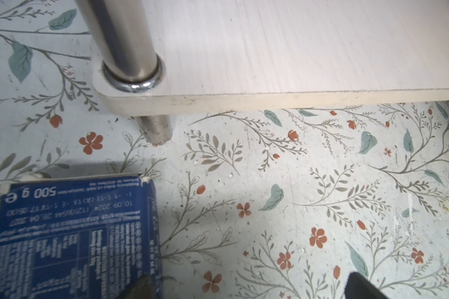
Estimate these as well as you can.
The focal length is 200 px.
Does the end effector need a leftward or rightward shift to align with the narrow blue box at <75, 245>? left
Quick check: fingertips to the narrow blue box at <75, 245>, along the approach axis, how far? 1.2 cm
